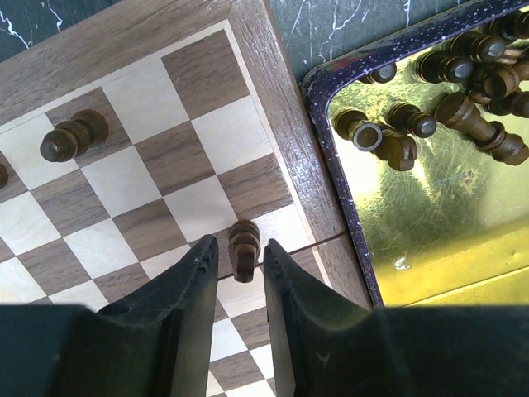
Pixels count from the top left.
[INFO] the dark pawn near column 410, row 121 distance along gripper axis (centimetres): 5.7
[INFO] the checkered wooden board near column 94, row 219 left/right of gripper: left
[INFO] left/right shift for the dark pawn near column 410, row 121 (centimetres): 8.2 to the right
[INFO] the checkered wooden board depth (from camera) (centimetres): 18.9
